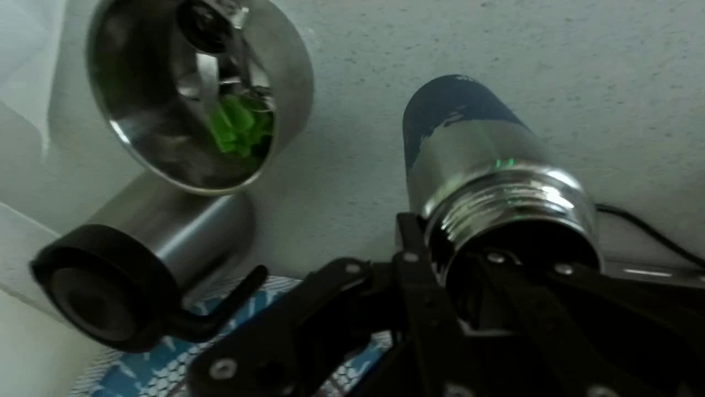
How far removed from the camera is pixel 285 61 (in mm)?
327

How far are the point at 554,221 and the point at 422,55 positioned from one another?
0.829 feet

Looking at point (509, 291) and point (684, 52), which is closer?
point (509, 291)

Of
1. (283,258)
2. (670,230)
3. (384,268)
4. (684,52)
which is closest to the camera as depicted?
(384,268)

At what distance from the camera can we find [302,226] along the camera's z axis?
49.2 cm

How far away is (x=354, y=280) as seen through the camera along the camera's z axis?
115 mm

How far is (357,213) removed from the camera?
46.0cm

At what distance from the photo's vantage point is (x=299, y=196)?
0.470 metres

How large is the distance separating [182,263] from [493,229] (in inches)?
13.08

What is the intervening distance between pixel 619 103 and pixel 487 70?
10.7 cm

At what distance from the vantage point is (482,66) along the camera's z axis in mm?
343

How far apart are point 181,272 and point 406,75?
281 mm

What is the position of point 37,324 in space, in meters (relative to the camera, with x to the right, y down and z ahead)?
(-0.566, 0.222, 0.721)

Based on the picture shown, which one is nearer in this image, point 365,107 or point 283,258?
point 365,107

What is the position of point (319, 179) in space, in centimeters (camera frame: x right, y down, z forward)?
(-4.0, -2.3, 45.1)

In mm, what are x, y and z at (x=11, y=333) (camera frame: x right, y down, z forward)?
(-590, 230, 695)

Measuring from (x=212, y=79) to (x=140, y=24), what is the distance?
0.072 metres

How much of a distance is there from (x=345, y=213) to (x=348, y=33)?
193 millimetres

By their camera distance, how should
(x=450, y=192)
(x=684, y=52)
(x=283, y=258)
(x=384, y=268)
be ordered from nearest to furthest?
(x=384, y=268) → (x=450, y=192) → (x=684, y=52) → (x=283, y=258)

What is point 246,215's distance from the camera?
47.7cm

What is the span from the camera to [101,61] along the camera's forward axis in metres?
0.333

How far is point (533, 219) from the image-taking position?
0.138 metres

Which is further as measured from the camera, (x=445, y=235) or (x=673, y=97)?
(x=673, y=97)
